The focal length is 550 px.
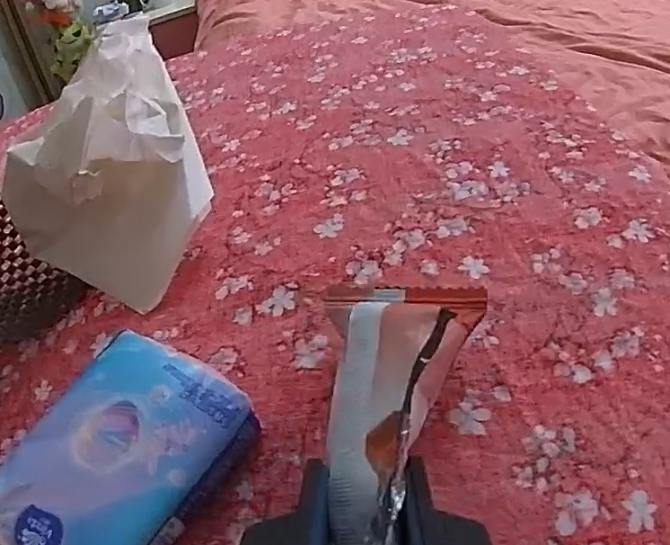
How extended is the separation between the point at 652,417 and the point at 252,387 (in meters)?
0.11

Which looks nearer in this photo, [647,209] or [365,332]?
[365,332]

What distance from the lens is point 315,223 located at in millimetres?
208

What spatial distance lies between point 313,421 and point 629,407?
3.36 inches

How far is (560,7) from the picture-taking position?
1.17 m

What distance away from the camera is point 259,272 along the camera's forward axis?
0.627ft

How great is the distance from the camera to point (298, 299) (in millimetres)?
179

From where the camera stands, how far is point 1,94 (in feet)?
5.94

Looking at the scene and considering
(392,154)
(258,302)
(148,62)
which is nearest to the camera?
(258,302)

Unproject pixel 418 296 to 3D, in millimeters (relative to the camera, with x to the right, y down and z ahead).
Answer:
(20, 6, 133)

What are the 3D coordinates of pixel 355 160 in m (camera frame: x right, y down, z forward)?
(0.008, -0.048, 0.236)

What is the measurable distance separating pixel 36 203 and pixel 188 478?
0.418ft

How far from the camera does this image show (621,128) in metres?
0.68

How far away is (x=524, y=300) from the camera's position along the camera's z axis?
0.16 meters

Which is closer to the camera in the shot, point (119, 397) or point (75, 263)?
point (119, 397)

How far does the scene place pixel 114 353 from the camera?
0.484 ft

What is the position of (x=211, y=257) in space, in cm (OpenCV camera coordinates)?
(-4.6, -0.6, 20.3)

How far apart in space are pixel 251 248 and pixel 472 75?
0.17 metres

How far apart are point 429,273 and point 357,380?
0.221 feet

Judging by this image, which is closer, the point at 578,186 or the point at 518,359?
the point at 518,359

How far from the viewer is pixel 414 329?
0.12 m

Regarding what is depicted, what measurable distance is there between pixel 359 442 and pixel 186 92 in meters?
0.29

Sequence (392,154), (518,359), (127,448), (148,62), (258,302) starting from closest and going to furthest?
(127,448)
(518,359)
(258,302)
(148,62)
(392,154)
